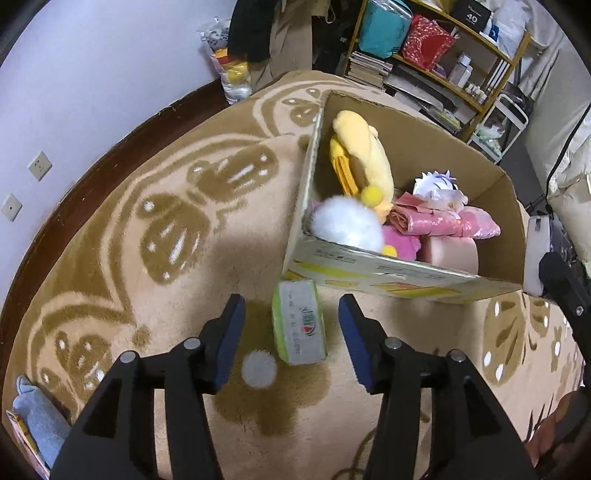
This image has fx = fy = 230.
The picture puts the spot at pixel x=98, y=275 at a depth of 0.187m.
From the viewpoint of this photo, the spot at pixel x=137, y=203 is 0.225m away.
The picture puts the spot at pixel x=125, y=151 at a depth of 0.758m.
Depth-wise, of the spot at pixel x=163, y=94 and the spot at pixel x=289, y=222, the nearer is the spot at pixel x=289, y=222.
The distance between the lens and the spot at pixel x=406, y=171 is 0.233m.
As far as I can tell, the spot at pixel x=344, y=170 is 0.169m from the camera.
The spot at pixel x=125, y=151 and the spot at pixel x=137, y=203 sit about 0.854m from each other.
